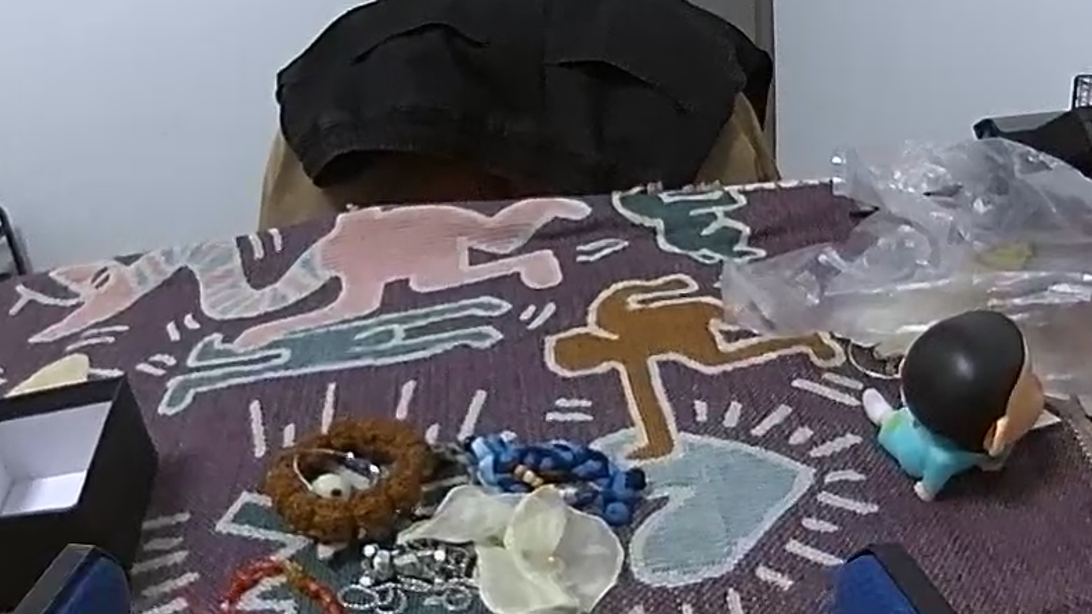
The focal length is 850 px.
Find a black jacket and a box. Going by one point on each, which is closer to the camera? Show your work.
Black jacket: pixel (570, 85), depth ~ 81.2 cm
Box: pixel (47, 472), depth ~ 45.8 cm
Compare the depths: 45.8 < 81.2
Answer: box
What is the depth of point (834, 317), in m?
0.429
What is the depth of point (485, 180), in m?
0.861
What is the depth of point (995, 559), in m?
0.310
